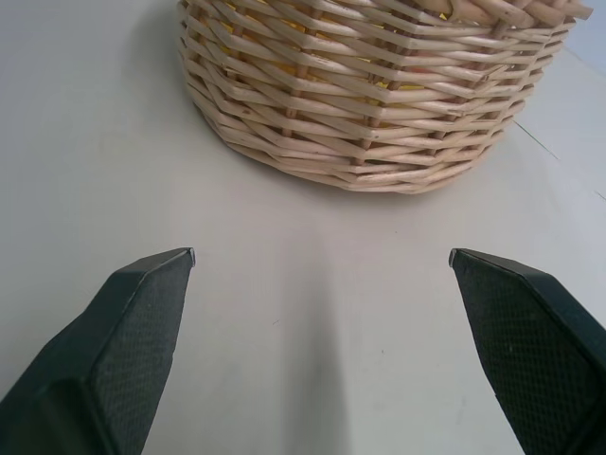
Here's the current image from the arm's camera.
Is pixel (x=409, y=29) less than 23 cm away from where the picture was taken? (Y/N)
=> Y
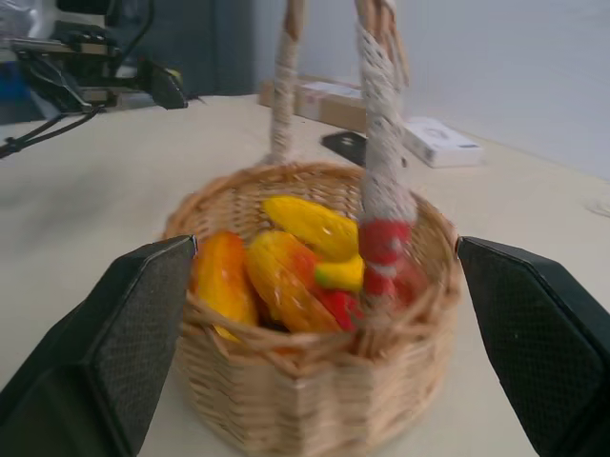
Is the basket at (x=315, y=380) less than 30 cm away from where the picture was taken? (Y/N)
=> Y
